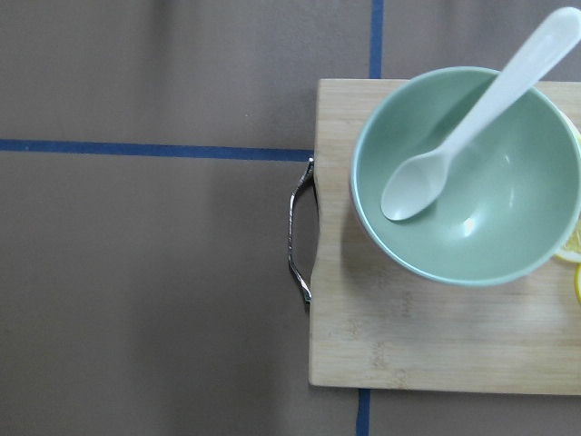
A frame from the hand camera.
In the real scene, the green bowl @ x=490, y=190 and the cutting board @ x=437, y=335 are separated by 11.4 cm, point to point.
In the real scene, the spot at x=262, y=400 and the spot at x=54, y=87 are separated by 31.4 cm, point to point.
In the real scene, the spot at x=8, y=357 and the spot at x=386, y=325 are separated by 30.4 cm, point to point.
In the real scene, the spot at x=241, y=238 and the spot at x=331, y=319 are separated by 9.6 cm, point to point.
The z-distance from the camera to the green bowl @ x=490, y=190 is 29.8 cm.
The z-distance from the camera to the cutting board @ x=437, y=335 is 31.5 cm.
